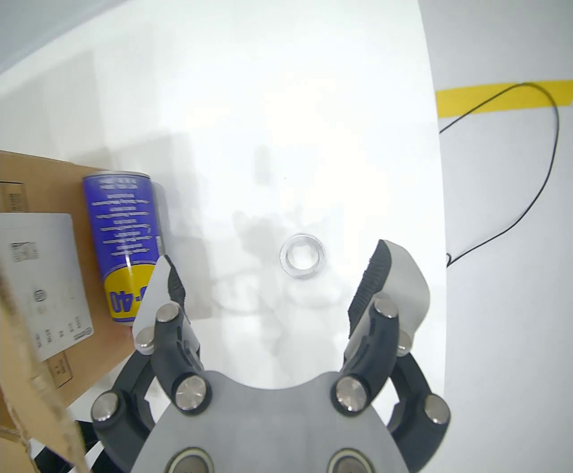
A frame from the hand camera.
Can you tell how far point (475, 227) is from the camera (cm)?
The depth is 77.5 centimetres.
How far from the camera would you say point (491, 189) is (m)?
Maybe 0.753 metres.
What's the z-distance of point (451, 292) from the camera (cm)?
The depth is 81.6 centimetres.
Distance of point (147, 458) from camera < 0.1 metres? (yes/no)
Yes
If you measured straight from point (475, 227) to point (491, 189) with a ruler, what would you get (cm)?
roughly 15.3 centimetres
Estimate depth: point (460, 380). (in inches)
34.1 inches or so.
